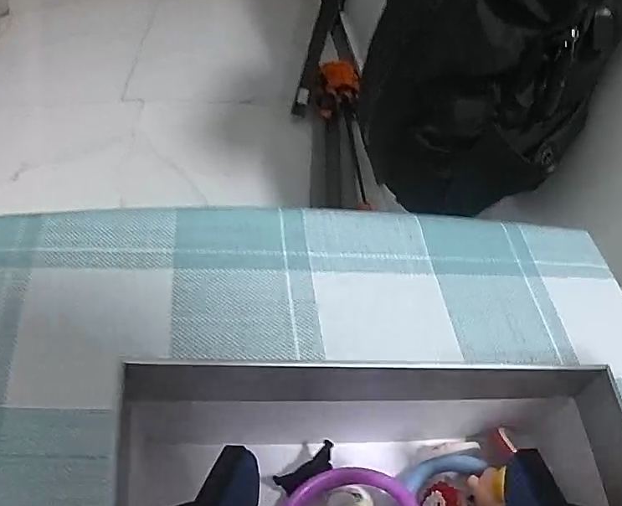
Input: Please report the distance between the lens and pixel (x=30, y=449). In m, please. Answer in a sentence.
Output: Along the camera's viewing axis, pixel (x=30, y=449) is 0.176 m out.
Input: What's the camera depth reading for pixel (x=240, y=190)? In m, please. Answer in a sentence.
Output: Seen from the camera, pixel (x=240, y=190) lies at a depth of 0.940 m.
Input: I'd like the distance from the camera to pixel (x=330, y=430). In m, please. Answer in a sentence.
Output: The distance from the camera to pixel (x=330, y=430) is 0.189 m.
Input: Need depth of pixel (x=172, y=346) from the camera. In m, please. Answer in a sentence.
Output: From the look of it, pixel (x=172, y=346) is 0.223 m from the camera.
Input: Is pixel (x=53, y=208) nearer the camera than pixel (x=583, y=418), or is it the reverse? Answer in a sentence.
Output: Pixel (x=53, y=208) and pixel (x=583, y=418) differ in depth, and the closer of them is pixel (x=583, y=418).
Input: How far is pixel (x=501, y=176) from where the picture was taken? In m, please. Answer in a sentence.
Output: Measured from the camera, pixel (x=501, y=176) is 0.450 m away.
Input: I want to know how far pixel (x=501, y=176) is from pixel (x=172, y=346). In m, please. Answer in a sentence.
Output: distance from pixel (x=501, y=176) to pixel (x=172, y=346) is roughly 0.346 m
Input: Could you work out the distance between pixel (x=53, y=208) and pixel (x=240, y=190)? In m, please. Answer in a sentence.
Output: Pixel (x=53, y=208) and pixel (x=240, y=190) sit about 0.343 m from each other.
